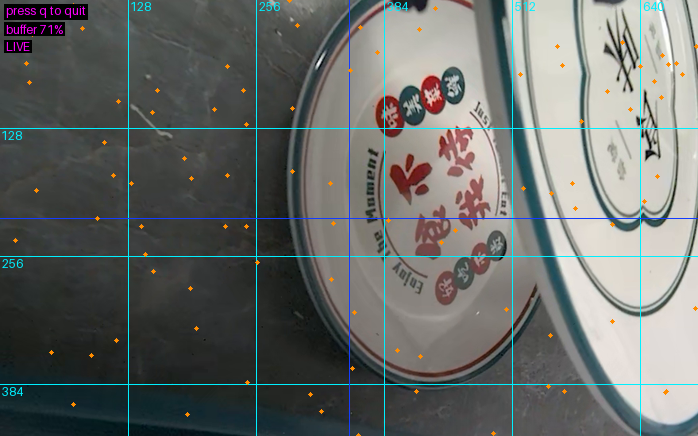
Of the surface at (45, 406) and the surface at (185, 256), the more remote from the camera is the surface at (185, 256).
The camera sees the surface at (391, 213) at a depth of 0.278 m.
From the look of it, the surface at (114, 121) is 0.221 m from the camera.
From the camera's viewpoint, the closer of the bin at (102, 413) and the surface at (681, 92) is the bin at (102, 413).
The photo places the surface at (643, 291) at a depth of 0.138 m.
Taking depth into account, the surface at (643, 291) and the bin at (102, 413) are 0.143 m apart.
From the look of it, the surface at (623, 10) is 0.155 m from the camera.
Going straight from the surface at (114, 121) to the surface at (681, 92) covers 0.202 m.
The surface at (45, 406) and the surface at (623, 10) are 0.179 m apart.
